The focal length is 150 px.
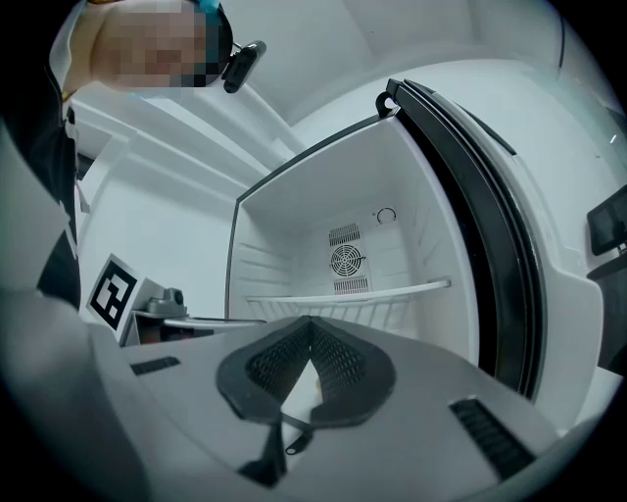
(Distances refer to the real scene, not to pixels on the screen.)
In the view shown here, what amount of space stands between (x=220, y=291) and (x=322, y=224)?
73.2 cm

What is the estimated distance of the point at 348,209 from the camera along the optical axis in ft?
1.310

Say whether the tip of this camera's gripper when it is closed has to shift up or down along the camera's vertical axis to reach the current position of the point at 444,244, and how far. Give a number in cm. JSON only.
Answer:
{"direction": "up", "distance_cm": 5.5}

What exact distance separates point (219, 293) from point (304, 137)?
121.6 centimetres

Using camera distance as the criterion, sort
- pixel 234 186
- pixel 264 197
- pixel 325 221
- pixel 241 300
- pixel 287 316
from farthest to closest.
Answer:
pixel 234 186, pixel 325 221, pixel 287 316, pixel 264 197, pixel 241 300

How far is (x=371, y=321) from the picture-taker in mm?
311

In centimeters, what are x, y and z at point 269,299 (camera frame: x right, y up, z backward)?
(-8.3, -10.1, -26.7)

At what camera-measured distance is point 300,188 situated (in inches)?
12.42

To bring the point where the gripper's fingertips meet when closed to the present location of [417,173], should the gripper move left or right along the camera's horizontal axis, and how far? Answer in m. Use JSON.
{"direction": "right", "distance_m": 0.138}

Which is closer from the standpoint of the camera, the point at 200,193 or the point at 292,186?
the point at 292,186

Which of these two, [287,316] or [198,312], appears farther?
[198,312]

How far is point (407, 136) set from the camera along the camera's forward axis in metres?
0.149

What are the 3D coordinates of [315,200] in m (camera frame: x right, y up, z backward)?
(0.006, 0.114, -0.356)

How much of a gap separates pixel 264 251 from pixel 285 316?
0.187 meters

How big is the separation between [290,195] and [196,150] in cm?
102.9

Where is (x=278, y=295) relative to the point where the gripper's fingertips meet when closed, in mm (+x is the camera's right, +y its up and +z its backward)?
(-89, -82, -283)

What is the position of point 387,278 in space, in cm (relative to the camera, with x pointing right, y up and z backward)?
(17.0, -7.5, -31.6)

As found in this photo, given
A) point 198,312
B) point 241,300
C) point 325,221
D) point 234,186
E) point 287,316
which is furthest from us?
point 234,186

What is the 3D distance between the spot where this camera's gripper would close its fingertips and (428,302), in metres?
0.252

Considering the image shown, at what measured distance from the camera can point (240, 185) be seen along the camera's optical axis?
105.7 centimetres

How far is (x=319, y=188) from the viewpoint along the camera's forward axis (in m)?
0.318

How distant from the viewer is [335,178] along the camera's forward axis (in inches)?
11.45

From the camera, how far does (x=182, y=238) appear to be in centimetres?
65.8

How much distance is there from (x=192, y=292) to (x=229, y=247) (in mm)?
591

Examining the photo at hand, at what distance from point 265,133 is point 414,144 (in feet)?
5.507

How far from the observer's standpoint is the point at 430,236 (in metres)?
0.171
